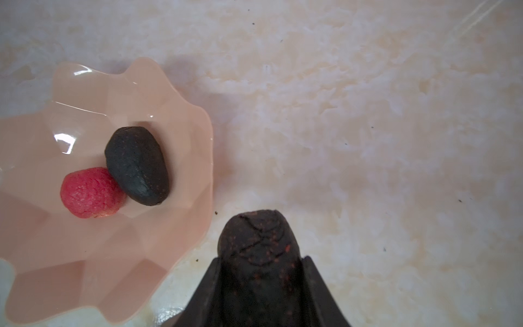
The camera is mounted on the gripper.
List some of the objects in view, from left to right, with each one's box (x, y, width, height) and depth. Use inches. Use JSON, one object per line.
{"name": "red round ball", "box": [60, 167, 66, 51], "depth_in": 7.5}
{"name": "black oval object", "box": [105, 126, 64, 80], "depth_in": 7.7}

